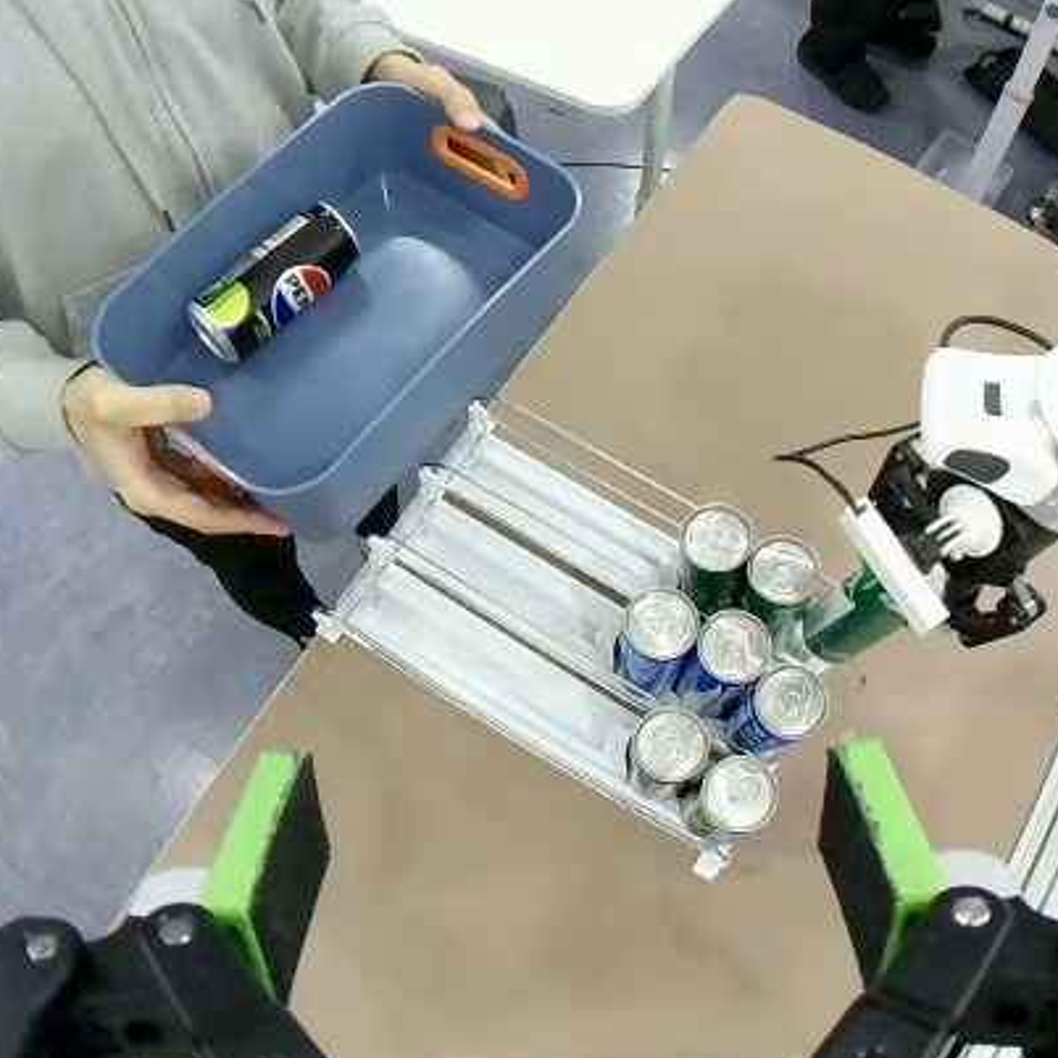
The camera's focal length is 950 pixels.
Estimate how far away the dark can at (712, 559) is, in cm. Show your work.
Actual size ≈ 4.5 cm
Edges: (684, 558), (747, 562)
Apparent size = √((747 − 684)² + (562 − 558)²) = 63 px
Depth = focal length × actual size ÷ apparent size = 950 × 4.5 ÷ 63 = 67.9 cm
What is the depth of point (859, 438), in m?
0.851
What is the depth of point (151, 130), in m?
0.552
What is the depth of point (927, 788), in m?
0.720
